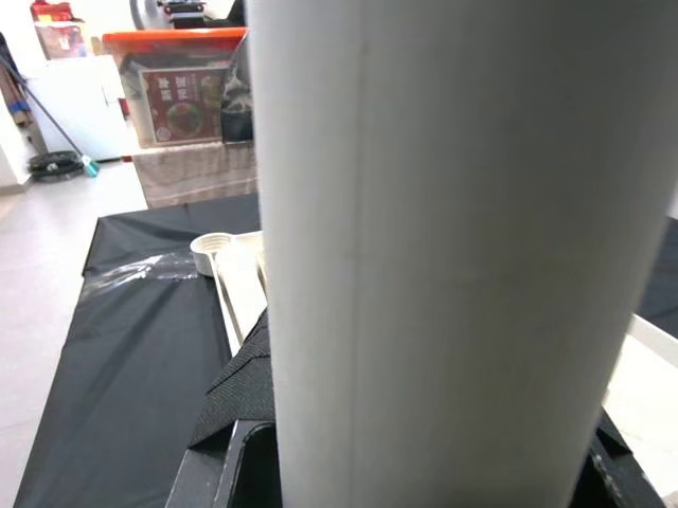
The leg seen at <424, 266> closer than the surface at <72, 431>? yep
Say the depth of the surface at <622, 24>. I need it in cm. The depth is 3.5 cm.
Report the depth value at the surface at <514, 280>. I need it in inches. 1.7 in or so.
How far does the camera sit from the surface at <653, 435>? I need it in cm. Looks like 30.7 cm.
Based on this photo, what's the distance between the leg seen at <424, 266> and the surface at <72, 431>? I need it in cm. approx 40.9 cm
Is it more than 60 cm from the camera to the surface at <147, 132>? yep
